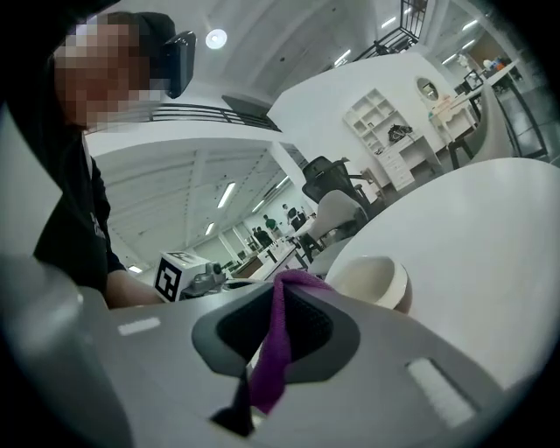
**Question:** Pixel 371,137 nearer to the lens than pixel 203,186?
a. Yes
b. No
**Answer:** a

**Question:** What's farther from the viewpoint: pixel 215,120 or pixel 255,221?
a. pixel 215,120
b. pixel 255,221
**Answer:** b

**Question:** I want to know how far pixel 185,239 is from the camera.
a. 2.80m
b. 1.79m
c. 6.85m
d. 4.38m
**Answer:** d

